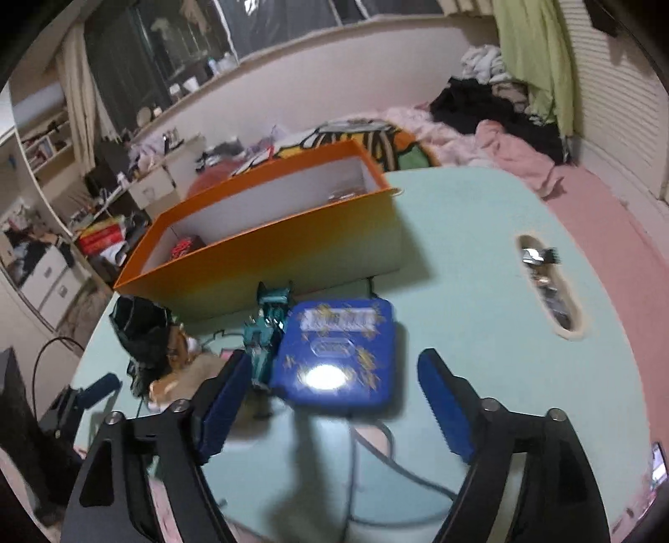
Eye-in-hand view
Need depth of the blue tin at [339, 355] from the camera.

132 mm

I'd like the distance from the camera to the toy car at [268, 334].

151 mm

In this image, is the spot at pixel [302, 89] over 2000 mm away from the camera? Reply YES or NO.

NO

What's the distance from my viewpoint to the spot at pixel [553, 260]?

144 mm

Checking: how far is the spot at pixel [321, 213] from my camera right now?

149 mm

